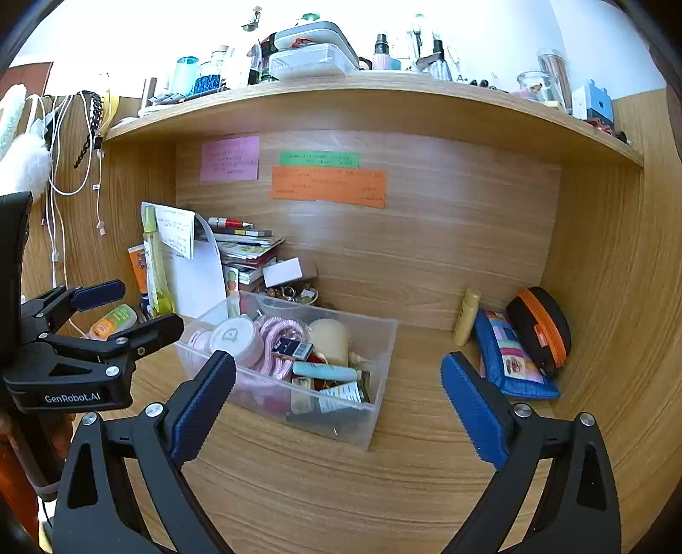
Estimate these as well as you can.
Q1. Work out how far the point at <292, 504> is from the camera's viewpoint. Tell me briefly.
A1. In camera coordinates, the point at <292, 504> has a depth of 17.5 cm.

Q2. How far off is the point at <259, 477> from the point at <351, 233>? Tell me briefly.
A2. A string stretched from the point at <351, 233> to the point at <259, 477> would measure 39.2 cm.

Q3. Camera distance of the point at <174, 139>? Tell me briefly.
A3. The point at <174, 139> appears at a camera distance of 40.2 cm.

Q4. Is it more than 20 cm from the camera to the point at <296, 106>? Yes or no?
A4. yes

